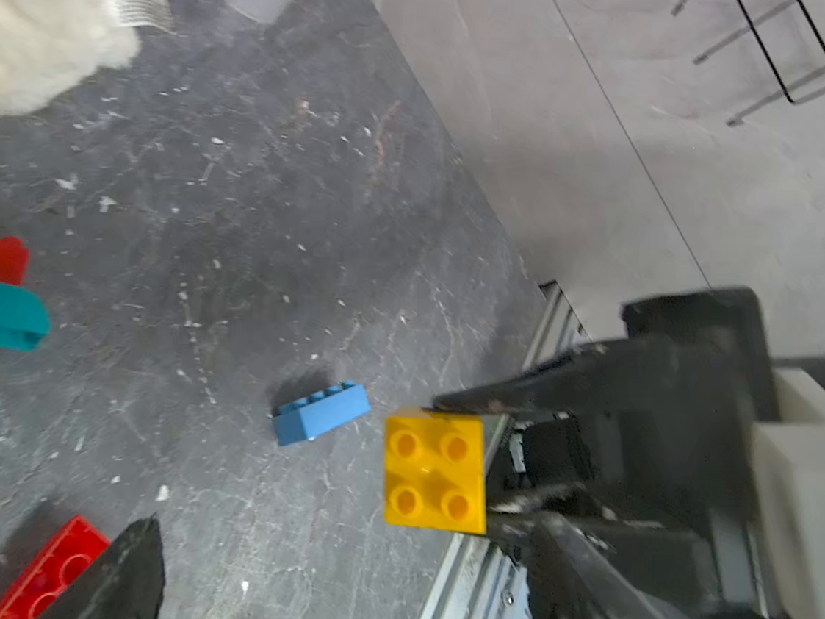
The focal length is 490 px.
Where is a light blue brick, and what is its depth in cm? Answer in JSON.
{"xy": [320, 412], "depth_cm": 33.0}
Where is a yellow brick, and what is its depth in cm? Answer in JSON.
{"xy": [434, 468], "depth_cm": 15.0}
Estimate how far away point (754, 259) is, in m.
0.616
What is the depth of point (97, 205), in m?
0.310
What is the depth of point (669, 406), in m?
0.148
